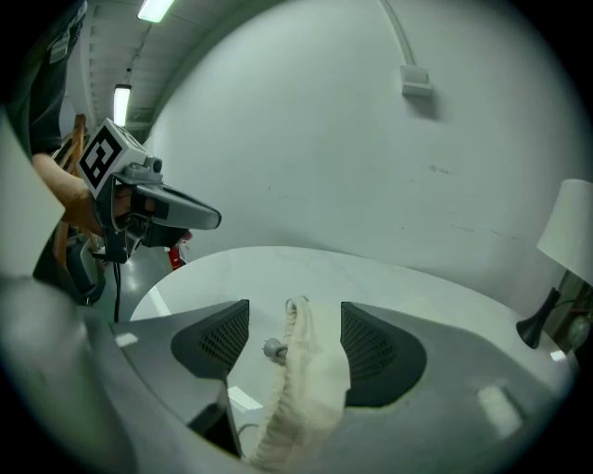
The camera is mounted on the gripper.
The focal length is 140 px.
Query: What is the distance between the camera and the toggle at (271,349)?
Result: around 156 mm
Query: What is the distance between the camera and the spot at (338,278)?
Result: around 348 mm
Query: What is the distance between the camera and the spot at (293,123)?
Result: around 430 mm
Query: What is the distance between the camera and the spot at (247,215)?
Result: around 672 mm
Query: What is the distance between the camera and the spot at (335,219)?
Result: around 464 mm
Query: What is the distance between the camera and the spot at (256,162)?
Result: around 558 mm
